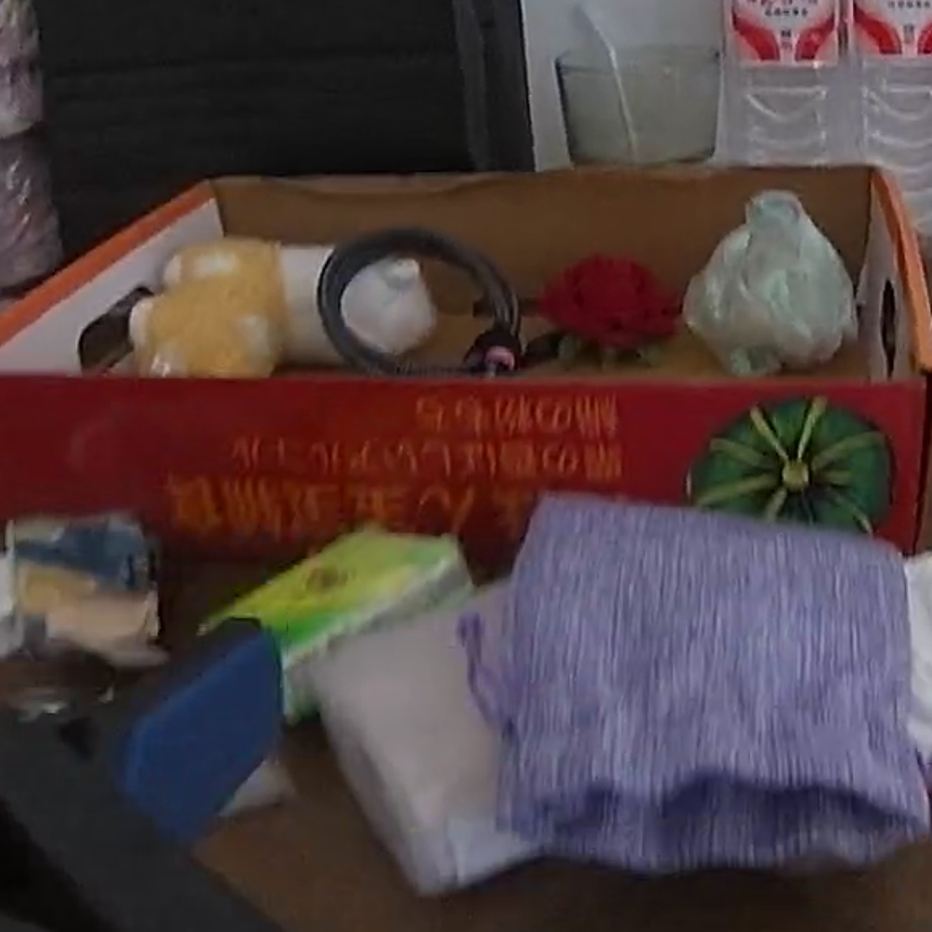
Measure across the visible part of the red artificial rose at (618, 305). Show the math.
Real size ≈ 5.5 cm
Opposite edges: (557, 275), (671, 332)
Size in pixels = √((671 − 557)² + (332 − 275)²) = 127 px
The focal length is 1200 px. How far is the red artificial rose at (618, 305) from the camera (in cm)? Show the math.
Depth = focal length × real size ÷ size in pixels = 1200 × 5.5 ÷ 127 = 52.0 cm
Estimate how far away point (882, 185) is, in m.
0.493
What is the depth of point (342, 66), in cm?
56.4
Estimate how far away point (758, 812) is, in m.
0.213
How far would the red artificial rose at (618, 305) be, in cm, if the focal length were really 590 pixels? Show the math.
Depth = focal length × real size ÷ size in pixels = 590 × 5.5 ÷ 127 = 25.6 cm
